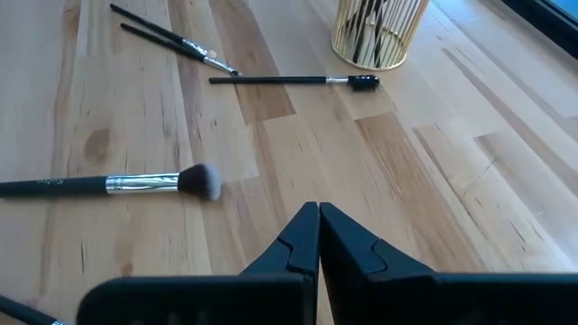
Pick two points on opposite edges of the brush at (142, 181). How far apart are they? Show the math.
True span ~ 11.7 cm
Edge pixels: (39, 180), (220, 182)
Span in the image = sqrt((220 - 39)**2 + (182 - 180)**2) = 181 px
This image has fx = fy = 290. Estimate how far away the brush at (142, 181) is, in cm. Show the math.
Distance from the camera = focal length * true span / span in the image = 290 * 11.7 / 181 = 18.7 cm
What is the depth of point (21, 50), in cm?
26.2
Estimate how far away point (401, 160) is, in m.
0.224
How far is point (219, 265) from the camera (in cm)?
17.2
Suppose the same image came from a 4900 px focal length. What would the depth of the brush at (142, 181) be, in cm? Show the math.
Distance from the camera = focal length * true span / span in the image = 4900 * 11.7 / 181 = 316.7 cm
